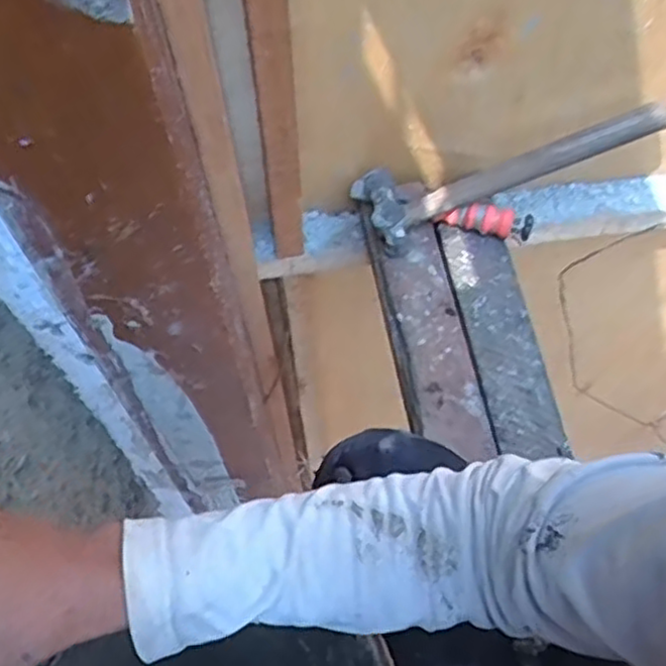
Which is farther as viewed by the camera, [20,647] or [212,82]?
[212,82]

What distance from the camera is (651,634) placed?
30.7 centimetres

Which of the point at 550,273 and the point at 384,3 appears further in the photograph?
the point at 550,273

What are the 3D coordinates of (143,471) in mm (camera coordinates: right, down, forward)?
(-282, 207, 1072)

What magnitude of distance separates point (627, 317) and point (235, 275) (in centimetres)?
77.3

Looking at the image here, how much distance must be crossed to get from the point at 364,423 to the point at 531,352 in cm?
68.5

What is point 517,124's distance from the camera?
31.87 inches

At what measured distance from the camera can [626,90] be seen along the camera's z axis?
816 millimetres

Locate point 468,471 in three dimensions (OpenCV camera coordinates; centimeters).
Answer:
(8.0, 8.2, 42.4)

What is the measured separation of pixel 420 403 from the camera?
2.387 ft

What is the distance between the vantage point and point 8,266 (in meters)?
0.636

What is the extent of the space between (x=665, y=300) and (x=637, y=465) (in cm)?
96.8

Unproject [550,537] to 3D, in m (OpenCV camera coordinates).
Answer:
(0.108, 0.102, 0.356)

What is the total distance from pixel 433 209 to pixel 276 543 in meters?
0.490

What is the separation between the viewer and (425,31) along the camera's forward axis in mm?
687

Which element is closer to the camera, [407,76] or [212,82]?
[212,82]

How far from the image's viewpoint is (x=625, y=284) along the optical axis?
1169 millimetres

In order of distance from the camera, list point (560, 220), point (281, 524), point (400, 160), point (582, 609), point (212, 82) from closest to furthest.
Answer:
point (582, 609) < point (281, 524) < point (212, 82) < point (400, 160) < point (560, 220)

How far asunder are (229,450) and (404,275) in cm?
42.7

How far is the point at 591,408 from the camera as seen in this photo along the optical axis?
1.395 metres

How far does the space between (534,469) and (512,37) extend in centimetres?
47.1

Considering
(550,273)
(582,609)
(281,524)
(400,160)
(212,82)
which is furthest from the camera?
(550,273)

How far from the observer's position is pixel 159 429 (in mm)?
945
